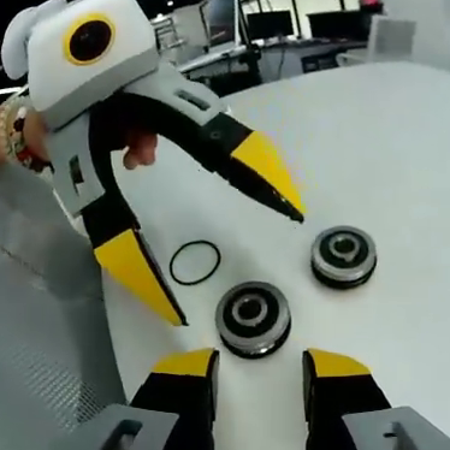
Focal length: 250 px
[INFO] the small round metal wheel near (253, 319) - width: 40 millimetres
[INFO] the small round metal wheel near (253, 319) depth value: 125 millimetres
